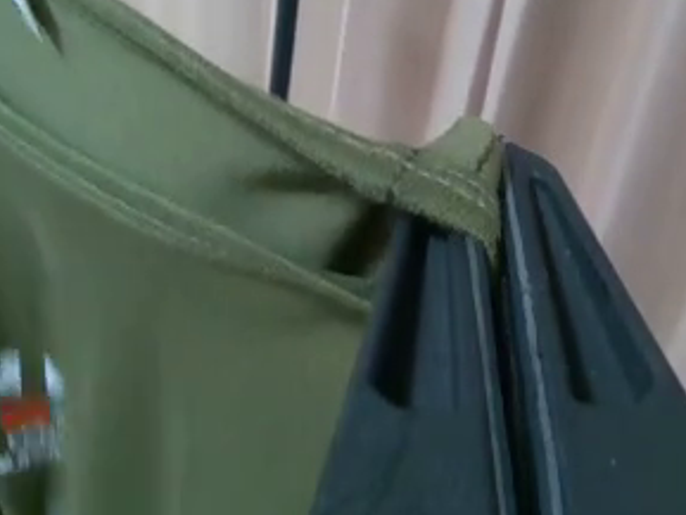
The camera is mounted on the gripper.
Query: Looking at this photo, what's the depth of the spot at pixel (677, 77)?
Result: Relative to the camera, the spot at pixel (677, 77) sits at a depth of 67.4 centimeters.
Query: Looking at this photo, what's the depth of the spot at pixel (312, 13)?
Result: Relative to the camera, the spot at pixel (312, 13) sits at a depth of 98.2 centimeters.
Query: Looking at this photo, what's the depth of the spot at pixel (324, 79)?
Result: Relative to the camera, the spot at pixel (324, 79) sits at a depth of 103.2 centimeters.
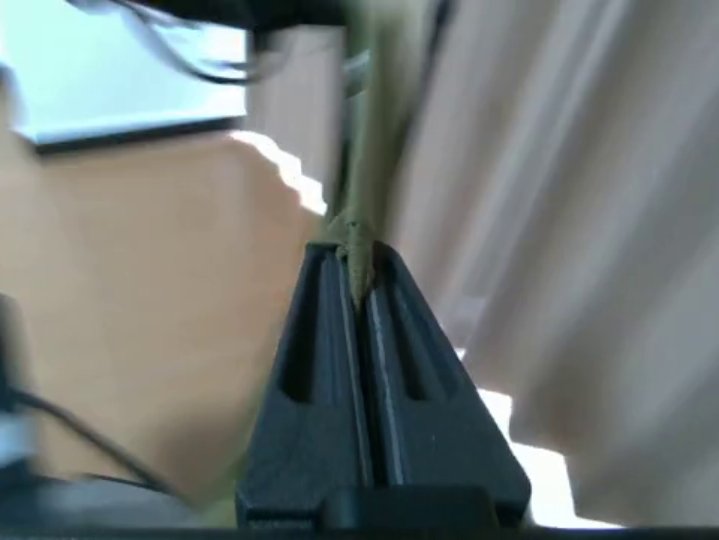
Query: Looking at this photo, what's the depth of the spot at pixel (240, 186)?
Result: Relative to the camera, the spot at pixel (240, 186) sits at a depth of 168.2 centimeters.
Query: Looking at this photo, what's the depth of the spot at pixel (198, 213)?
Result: Relative to the camera, the spot at pixel (198, 213) sits at a depth of 155.2 centimeters.
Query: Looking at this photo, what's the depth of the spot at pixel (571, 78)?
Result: Relative to the camera, the spot at pixel (571, 78) sits at a depth of 79.1 centimeters.
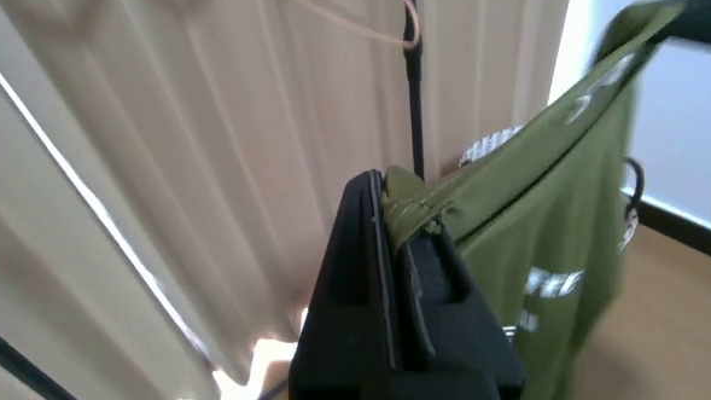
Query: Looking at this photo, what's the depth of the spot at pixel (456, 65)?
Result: Relative to the camera, the spot at pixel (456, 65) sits at a depth of 103.1 centimeters.
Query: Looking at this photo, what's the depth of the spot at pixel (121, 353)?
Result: Relative to the camera, the spot at pixel (121, 353) sits at a depth of 87.2 centimeters.
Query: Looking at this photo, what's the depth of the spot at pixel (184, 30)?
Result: Relative to the camera, the spot at pixel (184, 30) sits at a depth of 65.5 centimeters.
